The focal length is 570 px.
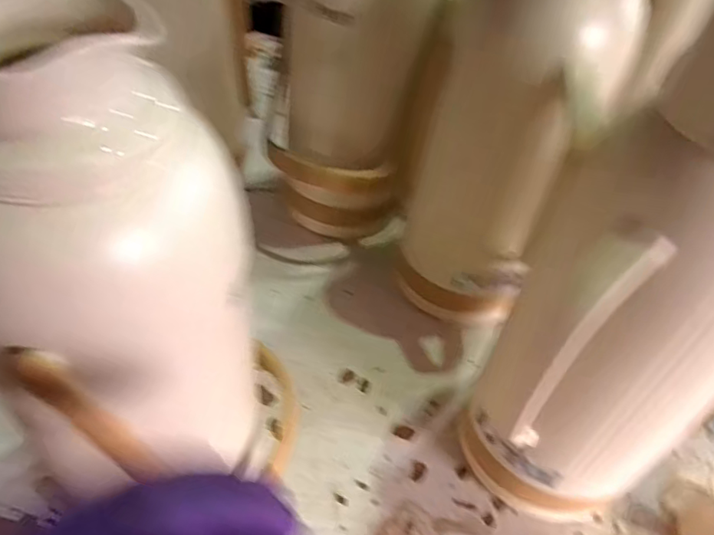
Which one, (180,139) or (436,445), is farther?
(436,445)

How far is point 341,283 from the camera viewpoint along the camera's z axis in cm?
67.3

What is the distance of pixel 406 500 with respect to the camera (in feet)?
1.63

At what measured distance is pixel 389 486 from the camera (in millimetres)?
506

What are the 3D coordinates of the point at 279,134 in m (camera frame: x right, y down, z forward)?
(-0.093, -0.155, 0.700)

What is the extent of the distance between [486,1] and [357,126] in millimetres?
185

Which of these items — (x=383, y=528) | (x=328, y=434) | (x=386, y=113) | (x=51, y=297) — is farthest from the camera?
(x=386, y=113)

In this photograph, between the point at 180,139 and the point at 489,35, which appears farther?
the point at 489,35

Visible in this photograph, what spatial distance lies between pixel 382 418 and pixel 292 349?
11.8cm

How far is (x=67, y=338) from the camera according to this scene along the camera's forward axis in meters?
0.24

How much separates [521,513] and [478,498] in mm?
40

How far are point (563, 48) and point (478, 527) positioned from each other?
389 millimetres

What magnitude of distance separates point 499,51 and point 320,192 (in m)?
0.25

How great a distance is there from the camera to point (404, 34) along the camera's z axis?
1.881ft

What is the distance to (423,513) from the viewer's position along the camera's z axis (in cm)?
49.0

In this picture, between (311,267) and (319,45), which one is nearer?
(319,45)

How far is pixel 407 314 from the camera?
2.153ft

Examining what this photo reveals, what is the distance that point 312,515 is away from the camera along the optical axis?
1.556 feet

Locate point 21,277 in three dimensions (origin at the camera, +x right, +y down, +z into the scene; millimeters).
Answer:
(-138, 4, 229)

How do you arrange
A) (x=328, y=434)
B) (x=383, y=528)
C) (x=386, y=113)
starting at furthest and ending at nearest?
(x=386, y=113) → (x=328, y=434) → (x=383, y=528)

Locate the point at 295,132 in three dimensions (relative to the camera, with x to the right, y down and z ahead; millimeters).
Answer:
(-73, -156, 694)

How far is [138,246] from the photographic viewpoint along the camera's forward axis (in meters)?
0.25

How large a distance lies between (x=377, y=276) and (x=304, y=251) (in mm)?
92
